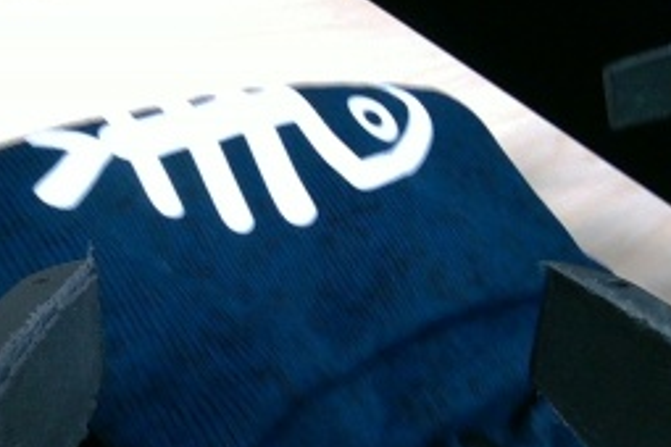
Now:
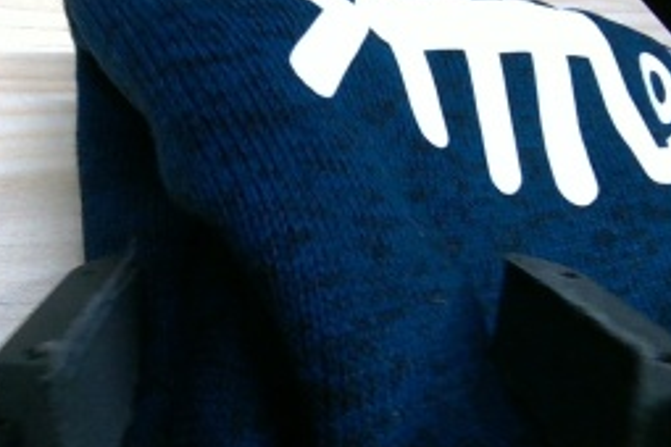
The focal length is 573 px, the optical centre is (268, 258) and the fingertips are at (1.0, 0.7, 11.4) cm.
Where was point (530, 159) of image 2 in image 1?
[257, 203]
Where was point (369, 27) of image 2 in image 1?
[111, 152]
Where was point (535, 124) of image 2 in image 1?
[257, 180]
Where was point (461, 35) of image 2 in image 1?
[185, 137]
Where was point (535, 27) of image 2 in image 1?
[246, 112]
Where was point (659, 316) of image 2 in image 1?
[378, 280]
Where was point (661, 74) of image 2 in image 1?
[374, 108]
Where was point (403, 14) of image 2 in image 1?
[139, 135]
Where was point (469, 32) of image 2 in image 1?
[191, 133]
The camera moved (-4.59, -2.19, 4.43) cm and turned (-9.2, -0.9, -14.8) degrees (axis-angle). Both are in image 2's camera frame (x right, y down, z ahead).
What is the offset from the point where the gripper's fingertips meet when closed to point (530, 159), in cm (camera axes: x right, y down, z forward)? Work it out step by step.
Same point in image 1: (257, 203)
Lens distortion: small
With the camera's turn undone = (257, 203) rotated by (9.2, 0.9, 14.8) degrees = (293, 109)
Parallax in x = 293 − 530 = -237 px
Pixels from centre = 293 − 268 = 25 px
Depth = (focal length × move right − pixels from centre × move ahead) / parallax = (573 × (-4.59) − 25 × 4.43) / (-237) = (-2630.07 − 110.75) / (-237) = -2740.82 / (-237) = 11.6 cm
Right of the camera = (x − centre x) × depth / focal length = (530 − 268) × 11.6 / 573 = 5.3 cm
Down from the camera = (y − centre y) × depth / focal length = (159 − 258) × 11.6 / 573 = -2.0 cm
From the fingertips = (right, down, depth) − fingertips = (5.3, -2.0, 11.6) − (1.0, 0.7, 11.4) = (4.3, -2.7, 0.2) cm
Would closing now pinch that exact spot? no
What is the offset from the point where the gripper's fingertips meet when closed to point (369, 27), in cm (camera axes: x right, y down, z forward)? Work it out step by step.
Same point in image 1: (111, 152)
Lens distortion: small
With the camera's turn undone = (111, 152) rotated by (9.2, 0.9, 14.8) degrees = (159, 17)
Parallax in x = 159 − 369 = -210 px
Pixels from centre = 159 − 268 = -109 px
Depth = (focal length × move right − pixels from centre × move ahead) / parallax = (573 × (-4.59) − (-109) × 4.43) / (-210) = (-2630.07 − (-482.87)) / (-210) = -2147.2 / (-210) = 10.2 cm
Right of the camera = (x − centre x) × depth / focal length = (369 − 268) × 10.2 / 573 = 1.8 cm
Down from the camera = (y − centre y) × depth / focal length = (27 − 258) × 10.2 / 573 = -4.1 cm
From the fingertips = (right, down, depth) − fingertips = (1.8, -4.1, 10.2) − (1.0, 0.7, 11.4) = (0.8, -4.8, -1.2) cm
Would closing now pinch that exact spot? no
